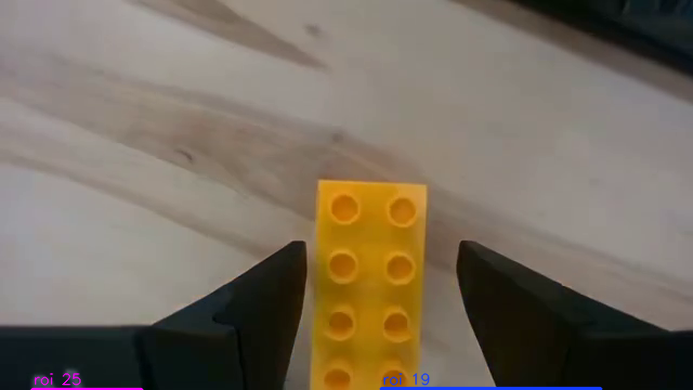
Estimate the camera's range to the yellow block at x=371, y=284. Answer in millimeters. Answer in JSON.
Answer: {"result_mm": 105}
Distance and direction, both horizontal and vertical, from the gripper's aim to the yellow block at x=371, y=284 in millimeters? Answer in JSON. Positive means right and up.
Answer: {"right_mm": -4, "up_mm": -5}
